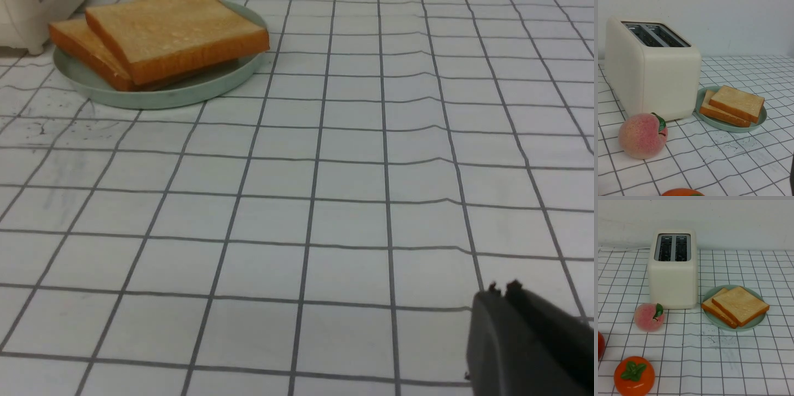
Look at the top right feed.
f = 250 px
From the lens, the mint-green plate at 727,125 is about 0.55 m away.
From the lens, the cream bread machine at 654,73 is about 0.43 m away.
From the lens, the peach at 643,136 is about 0.39 m away.
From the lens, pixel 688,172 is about 0.43 m away.
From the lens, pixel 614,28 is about 0.50 m away.
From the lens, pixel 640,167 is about 0.41 m away.
